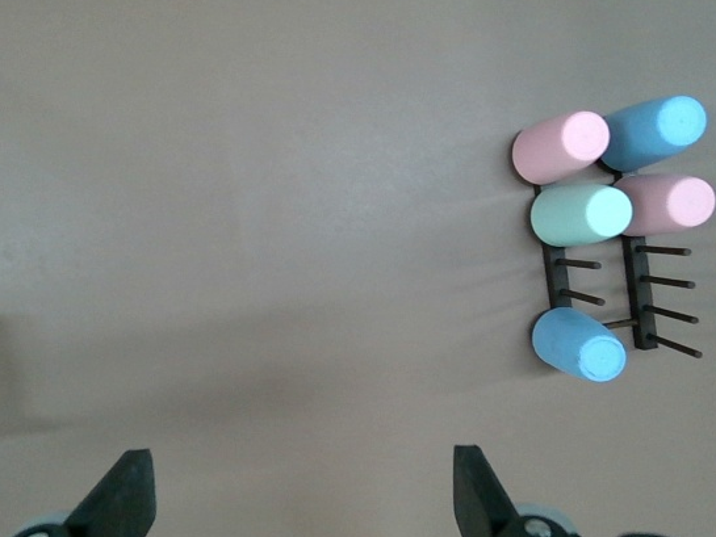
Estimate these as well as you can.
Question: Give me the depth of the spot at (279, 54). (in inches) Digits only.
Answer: 25.0

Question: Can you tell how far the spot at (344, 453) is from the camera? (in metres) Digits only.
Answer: 0.678

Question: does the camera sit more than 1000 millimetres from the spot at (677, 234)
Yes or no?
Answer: no

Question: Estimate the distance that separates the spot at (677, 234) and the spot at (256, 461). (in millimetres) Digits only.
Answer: 632

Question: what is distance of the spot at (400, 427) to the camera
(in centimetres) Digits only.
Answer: 68.0

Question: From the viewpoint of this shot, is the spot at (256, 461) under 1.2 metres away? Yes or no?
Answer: yes

